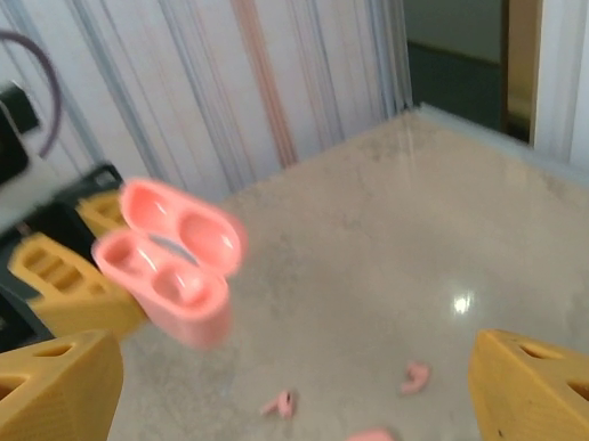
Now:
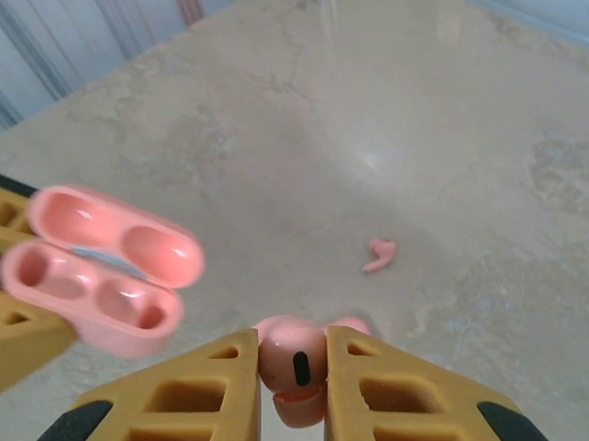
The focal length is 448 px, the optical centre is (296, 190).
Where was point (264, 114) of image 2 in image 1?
[333, 246]
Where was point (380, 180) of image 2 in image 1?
[425, 312]
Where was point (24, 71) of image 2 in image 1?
hidden
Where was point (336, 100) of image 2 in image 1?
[395, 239]
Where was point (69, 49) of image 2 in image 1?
[189, 182]
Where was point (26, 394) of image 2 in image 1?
out of view
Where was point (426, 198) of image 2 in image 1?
[464, 333]
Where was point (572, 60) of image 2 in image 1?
out of view
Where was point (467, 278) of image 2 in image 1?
hidden
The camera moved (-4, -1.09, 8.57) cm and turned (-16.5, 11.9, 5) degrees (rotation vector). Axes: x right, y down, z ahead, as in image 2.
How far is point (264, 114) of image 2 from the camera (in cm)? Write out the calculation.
In image 1: (333, 246)
Lens distortion: small
With the camera's turn undone = (333, 246) rotated by (16.5, -11.9, -5) degrees = (238, 116)
Disparity in x = 238 − 264 = -26 px
Pixels from centre = 238 − 296 = -58 px
Depth = (focal length × move right − pixels from centre × move ahead) ÷ disparity = (448 × (-4) − (-58) × 8.57) ÷ (-26) = (-1792 − (-497.06)) ÷ (-26) = -1294.94 ÷ (-26) = 49.8 cm
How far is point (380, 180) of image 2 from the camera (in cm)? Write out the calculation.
In image 1: (425, 312)
Lens distortion: small
With the camera's turn undone = (425, 312) rotated by (16.5, -11.9, -5) degrees = (330, 171)
Disparity in x = 330 − 380 = -50 px
Pixels from centre = 330 − 296 = 34 px
Depth = (focal length × move right − pixels from centre × move ahead) ÷ disparity = (448 × (-4) − 34 × 8.57) ÷ (-50) = (-1792 − 291.38) ÷ (-50) = -2083.38 ÷ (-50) = 41.7 cm
